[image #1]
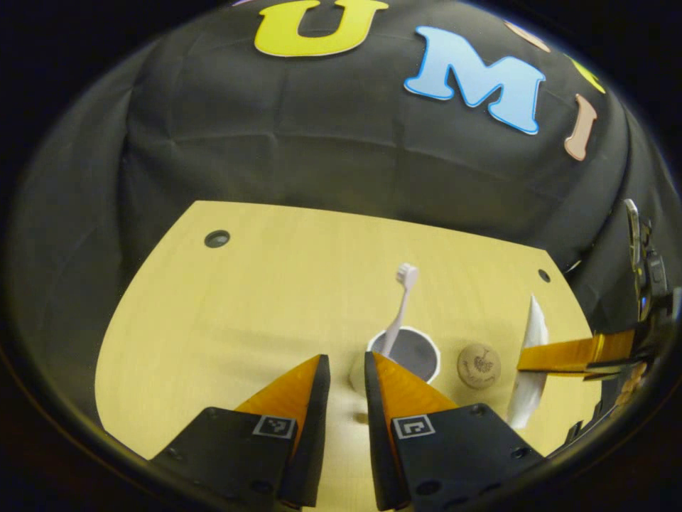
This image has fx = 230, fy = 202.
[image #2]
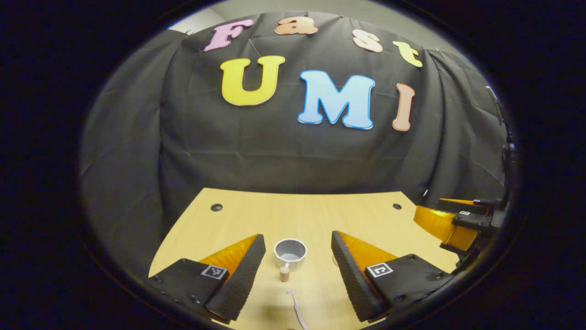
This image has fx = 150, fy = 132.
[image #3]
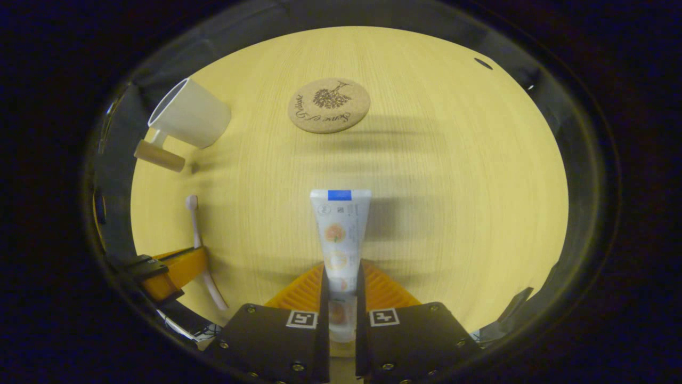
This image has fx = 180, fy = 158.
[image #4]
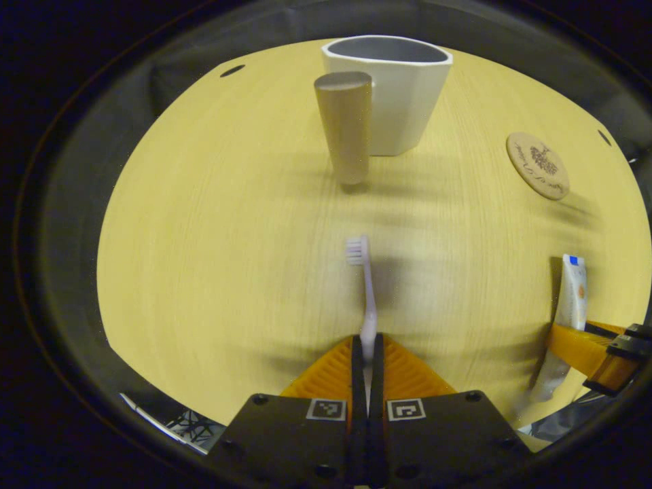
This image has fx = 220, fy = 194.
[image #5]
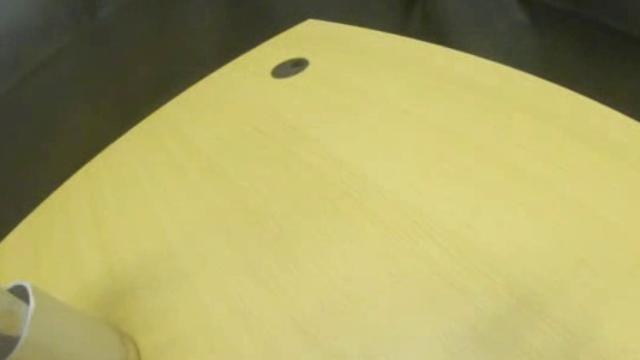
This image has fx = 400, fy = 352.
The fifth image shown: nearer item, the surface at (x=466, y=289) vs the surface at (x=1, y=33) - The surface at (x=466, y=289).
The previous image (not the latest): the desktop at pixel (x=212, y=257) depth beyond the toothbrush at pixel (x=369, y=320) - 38 millimetres.
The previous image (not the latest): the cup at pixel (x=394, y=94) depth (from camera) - 98 millimetres.
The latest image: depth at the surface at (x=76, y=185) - 473 millimetres.
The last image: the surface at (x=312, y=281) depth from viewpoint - 256 millimetres.
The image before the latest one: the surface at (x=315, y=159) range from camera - 181 millimetres.
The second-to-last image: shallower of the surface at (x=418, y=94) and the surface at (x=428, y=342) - The surface at (x=418, y=94).
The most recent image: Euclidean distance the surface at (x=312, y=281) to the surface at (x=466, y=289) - 101 millimetres.
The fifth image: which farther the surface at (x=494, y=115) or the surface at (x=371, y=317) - The surface at (x=494, y=115).
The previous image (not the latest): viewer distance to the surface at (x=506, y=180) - 148 millimetres.
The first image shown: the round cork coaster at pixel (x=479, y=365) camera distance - 290 millimetres.
